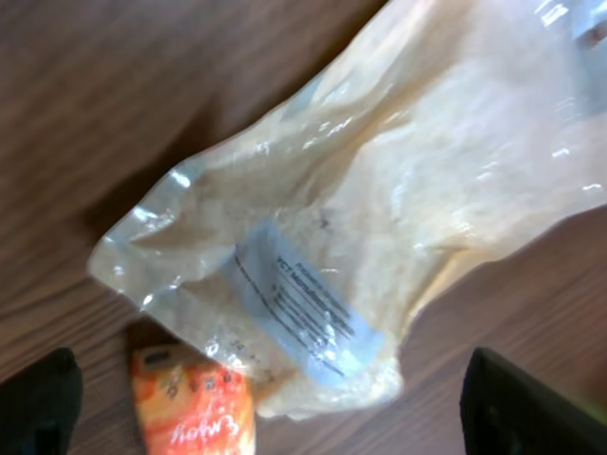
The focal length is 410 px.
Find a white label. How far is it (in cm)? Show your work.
Location: (329, 341)
Opposite edges: (236, 246), (359, 370)
Size in pixels = sqrt((359 - 236)**2 + (370 - 246)**2) = 175 px
Actual size ~ 7.0 cm
Distance from the camera = focal length * actual size / size in pixels = 410 * 7.0 / 175 = 16.4 cm
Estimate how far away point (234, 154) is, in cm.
16.5
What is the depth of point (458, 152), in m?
0.185
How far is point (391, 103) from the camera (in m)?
0.173
